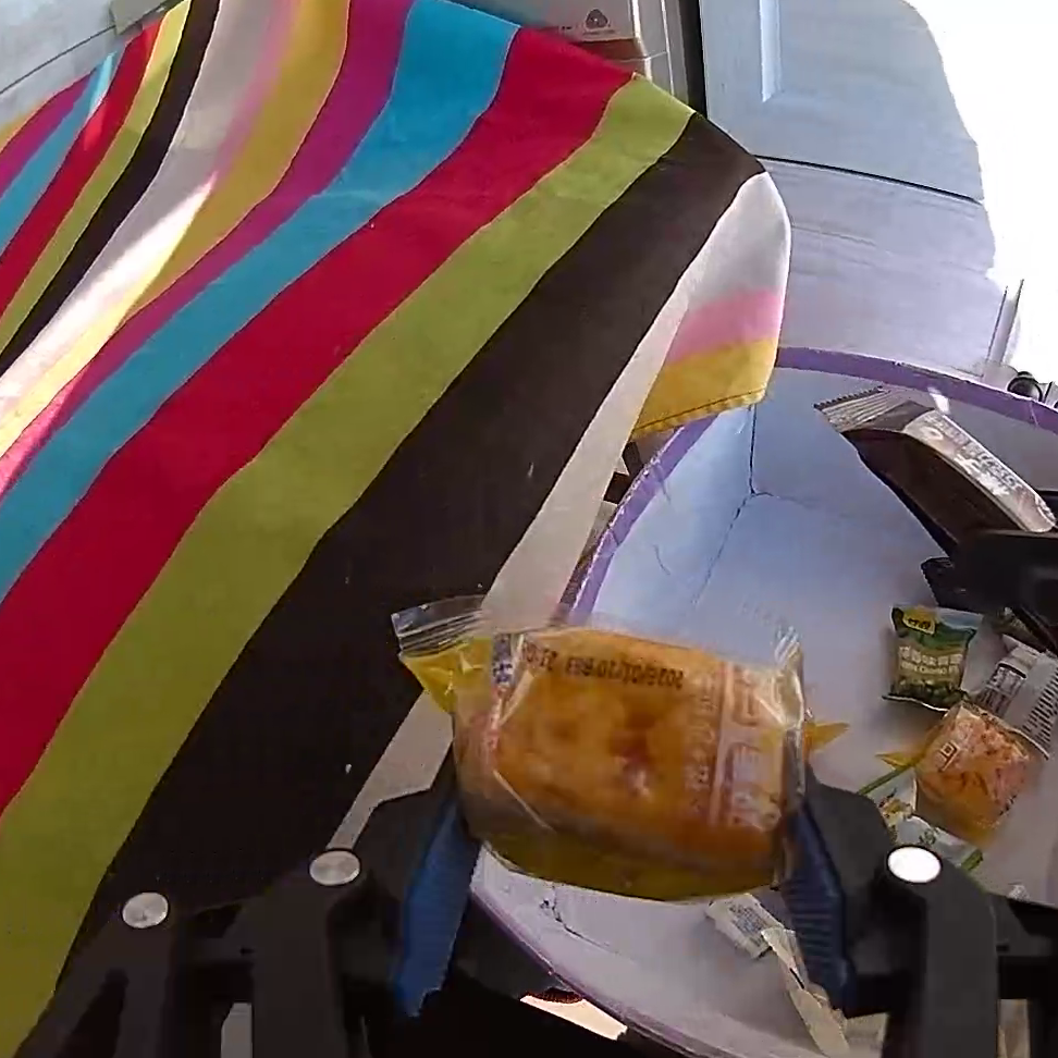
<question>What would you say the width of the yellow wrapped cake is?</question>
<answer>Roughly 2.0 inches.</answer>
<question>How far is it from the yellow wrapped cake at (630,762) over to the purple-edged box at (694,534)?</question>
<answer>About 10.6 inches.</answer>
